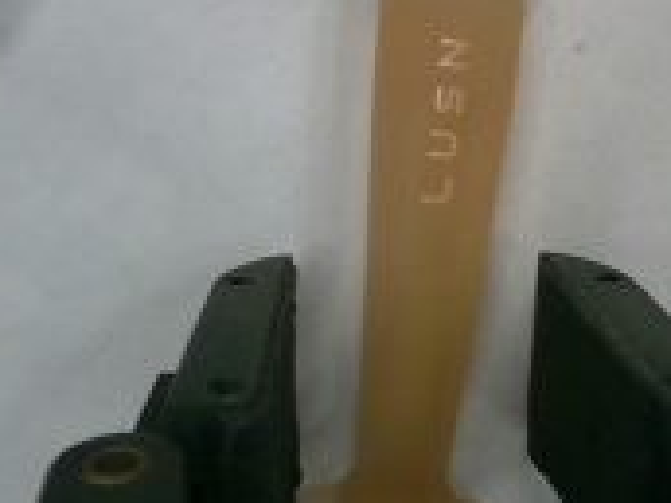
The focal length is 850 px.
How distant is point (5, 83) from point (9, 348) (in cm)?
3.6

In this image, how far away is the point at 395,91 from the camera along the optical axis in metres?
0.101

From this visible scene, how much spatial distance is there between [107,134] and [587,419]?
7.2cm

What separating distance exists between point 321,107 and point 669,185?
0.158 ft

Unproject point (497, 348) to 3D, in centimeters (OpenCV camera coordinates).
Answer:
(2.1, 1.3, 11.1)

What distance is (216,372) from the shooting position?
74mm

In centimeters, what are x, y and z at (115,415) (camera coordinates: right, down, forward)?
(-2.9, 2.1, 11.0)

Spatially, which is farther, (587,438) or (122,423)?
(122,423)

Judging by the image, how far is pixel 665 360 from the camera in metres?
0.073

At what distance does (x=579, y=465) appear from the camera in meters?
0.083

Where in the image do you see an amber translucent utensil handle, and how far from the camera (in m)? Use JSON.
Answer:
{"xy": [438, 189], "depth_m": 0.100}

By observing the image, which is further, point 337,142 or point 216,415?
point 337,142

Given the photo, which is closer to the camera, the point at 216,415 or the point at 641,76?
the point at 216,415

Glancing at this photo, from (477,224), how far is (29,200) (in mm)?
59

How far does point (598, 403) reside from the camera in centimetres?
7.9

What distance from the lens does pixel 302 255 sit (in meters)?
0.113

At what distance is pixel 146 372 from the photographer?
0.111m

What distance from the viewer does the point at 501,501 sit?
0.357 feet
